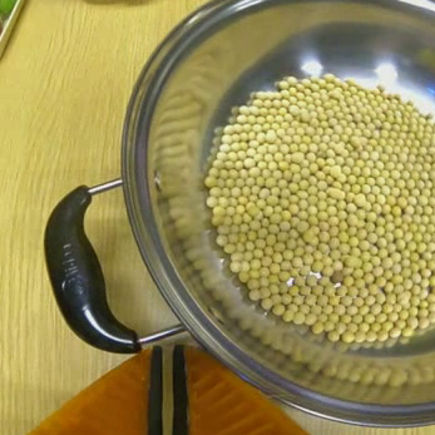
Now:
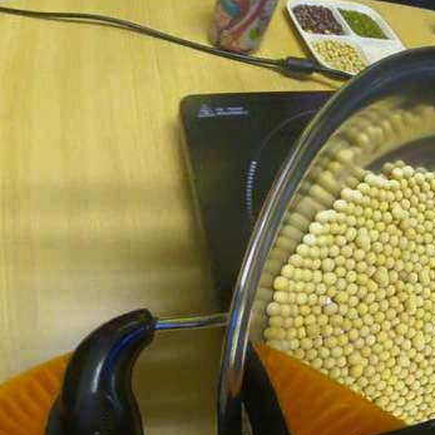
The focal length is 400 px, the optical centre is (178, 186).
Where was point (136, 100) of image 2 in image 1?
hidden
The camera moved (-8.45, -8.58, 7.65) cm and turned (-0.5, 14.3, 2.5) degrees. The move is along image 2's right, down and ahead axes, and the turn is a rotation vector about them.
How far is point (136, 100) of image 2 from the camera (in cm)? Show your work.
Same point in image 1: hidden, so can't triangulate
Depth by eye ≈ 30.7 cm
